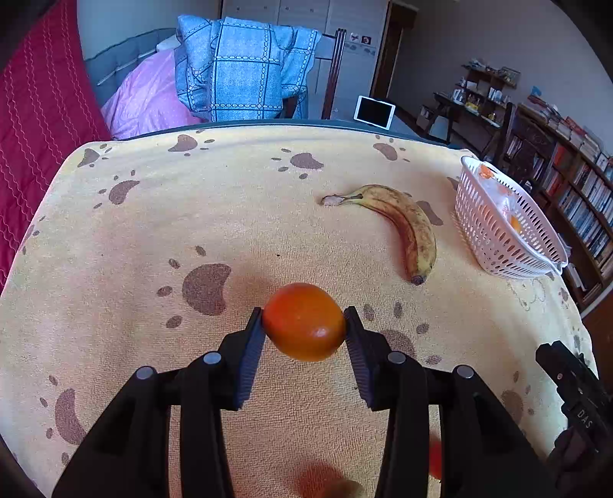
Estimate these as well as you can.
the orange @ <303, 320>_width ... 39 millimetres
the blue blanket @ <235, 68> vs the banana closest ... the banana
